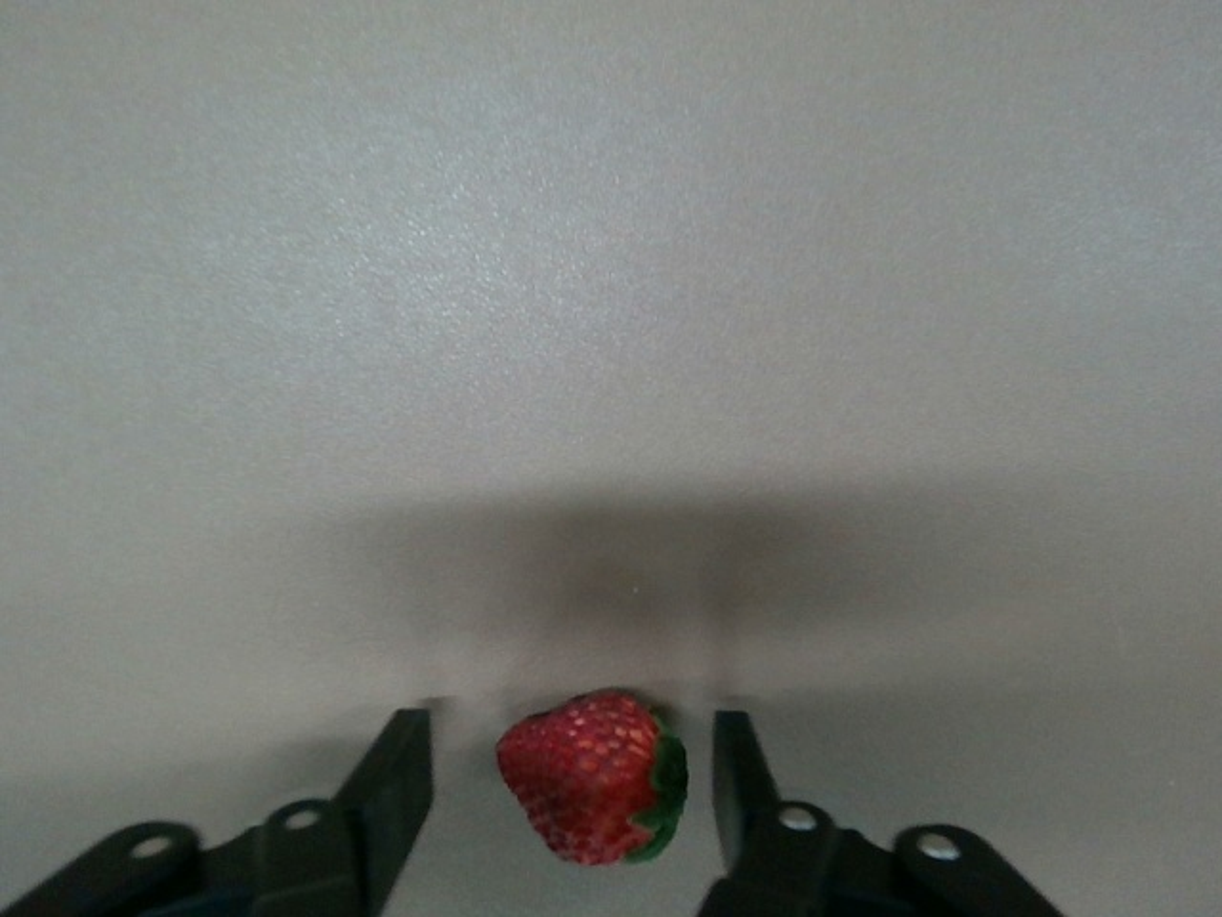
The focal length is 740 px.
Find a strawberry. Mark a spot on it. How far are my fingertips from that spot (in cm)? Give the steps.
Where the fingertips would meet: at (570, 746), depth ≈ 16.4 cm
Strawberry: at (596, 768), depth ≈ 13.5 cm
Forward = object depth - fingertip depth = 13.5 - 16.4 = -2.9 cm
Right of the fingertips ≈ 0.7 cm
Down from the fingertips ≈ -0.7 cm
Total distance = √(forward² + right² + down²) = √((-2.9)² + 0.7² + (-0.7)²) = 3.1 cm
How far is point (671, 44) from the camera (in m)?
0.148
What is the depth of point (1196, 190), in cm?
15.4
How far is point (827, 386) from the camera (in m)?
0.155
